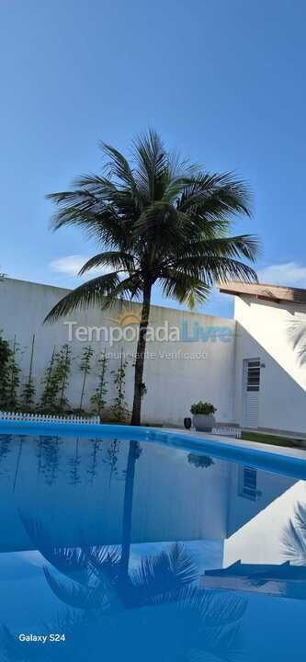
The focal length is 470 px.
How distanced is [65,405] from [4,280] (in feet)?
12.0

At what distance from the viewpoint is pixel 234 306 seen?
15.9m

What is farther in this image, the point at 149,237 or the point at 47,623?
the point at 149,237

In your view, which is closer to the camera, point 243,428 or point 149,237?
point 149,237

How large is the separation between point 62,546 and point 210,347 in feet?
41.5

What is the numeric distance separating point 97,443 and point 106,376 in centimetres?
433

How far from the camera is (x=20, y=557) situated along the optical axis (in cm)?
280

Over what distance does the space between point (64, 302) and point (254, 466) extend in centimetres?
574

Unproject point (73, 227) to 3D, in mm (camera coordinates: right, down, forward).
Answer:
(-1870, -2419, 10953)

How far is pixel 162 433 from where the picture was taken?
33.3 ft

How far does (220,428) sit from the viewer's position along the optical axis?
1287 centimetres

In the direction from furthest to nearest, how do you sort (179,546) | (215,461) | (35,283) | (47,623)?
(35,283), (215,461), (179,546), (47,623)

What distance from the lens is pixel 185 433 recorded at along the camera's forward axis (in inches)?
390

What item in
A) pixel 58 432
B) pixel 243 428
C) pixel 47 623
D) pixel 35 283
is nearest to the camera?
pixel 47 623

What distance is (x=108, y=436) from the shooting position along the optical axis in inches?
409

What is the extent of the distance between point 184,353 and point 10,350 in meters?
5.59

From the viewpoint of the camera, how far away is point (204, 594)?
97.0 inches

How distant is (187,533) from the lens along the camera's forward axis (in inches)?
142

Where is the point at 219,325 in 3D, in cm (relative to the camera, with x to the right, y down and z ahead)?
(220, -20, 1555)

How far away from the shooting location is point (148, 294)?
11039mm

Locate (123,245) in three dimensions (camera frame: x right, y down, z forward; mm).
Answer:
(-687, -2009, 10945)

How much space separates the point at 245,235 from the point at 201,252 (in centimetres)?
110

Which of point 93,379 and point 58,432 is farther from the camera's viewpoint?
point 93,379
